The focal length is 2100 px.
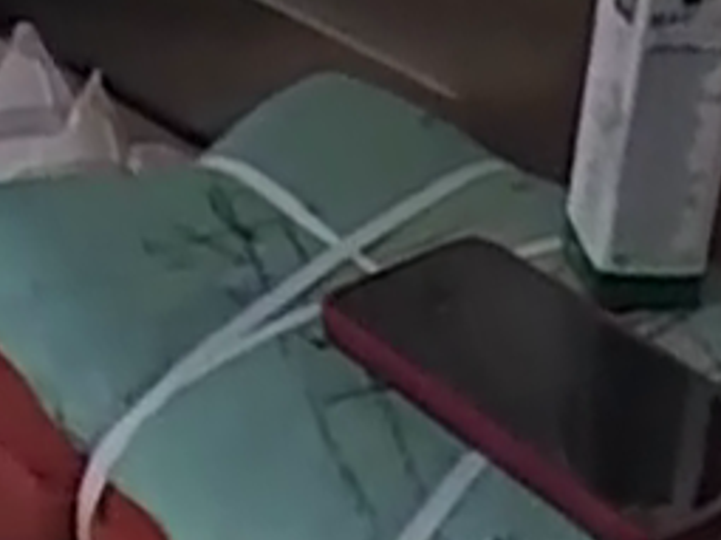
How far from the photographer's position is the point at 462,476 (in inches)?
26.66

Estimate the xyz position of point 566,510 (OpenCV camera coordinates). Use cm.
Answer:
(6.4, 7.4, 65.1)

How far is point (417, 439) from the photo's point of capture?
693 millimetres

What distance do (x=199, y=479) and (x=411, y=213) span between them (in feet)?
0.546

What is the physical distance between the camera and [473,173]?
860 mm

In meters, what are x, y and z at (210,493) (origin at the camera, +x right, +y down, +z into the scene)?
(-0.049, 0.073, 0.687)

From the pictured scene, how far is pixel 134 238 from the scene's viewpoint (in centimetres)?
81.6

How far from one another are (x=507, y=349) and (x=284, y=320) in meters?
0.110

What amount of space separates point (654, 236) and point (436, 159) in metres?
0.134

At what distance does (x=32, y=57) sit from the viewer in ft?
3.840

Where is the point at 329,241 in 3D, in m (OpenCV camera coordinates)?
(-0.012, -0.011, 0.804)

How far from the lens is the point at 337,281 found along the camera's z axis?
0.781 metres

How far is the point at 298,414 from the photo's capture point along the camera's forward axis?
2.364 feet

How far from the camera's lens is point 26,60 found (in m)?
1.170

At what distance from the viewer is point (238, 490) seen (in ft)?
2.256
